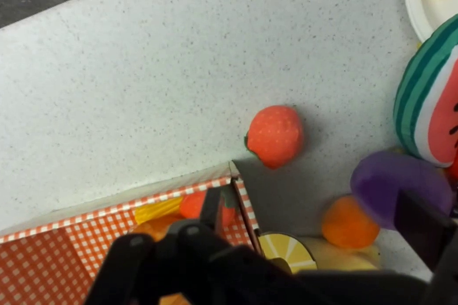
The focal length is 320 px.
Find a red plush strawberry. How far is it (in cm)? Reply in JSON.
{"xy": [274, 135], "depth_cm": 28.2}
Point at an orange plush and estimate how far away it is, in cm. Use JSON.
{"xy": [350, 229], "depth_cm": 31.2}
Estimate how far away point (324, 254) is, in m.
0.326
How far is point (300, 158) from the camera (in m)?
0.334
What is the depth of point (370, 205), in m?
0.285
